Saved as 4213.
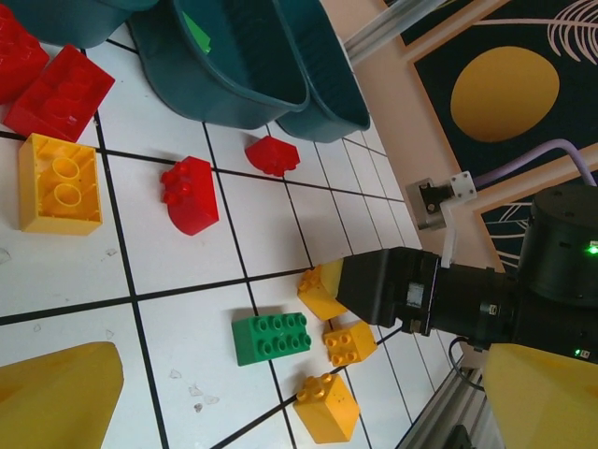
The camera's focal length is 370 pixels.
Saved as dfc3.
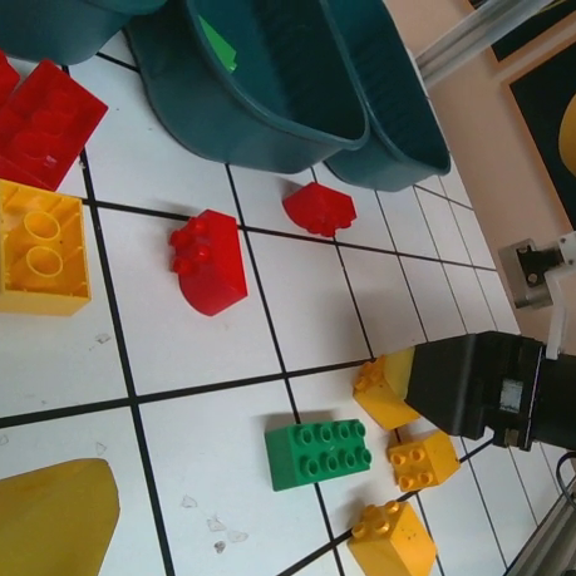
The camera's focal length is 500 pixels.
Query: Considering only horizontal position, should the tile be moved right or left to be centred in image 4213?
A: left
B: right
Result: B
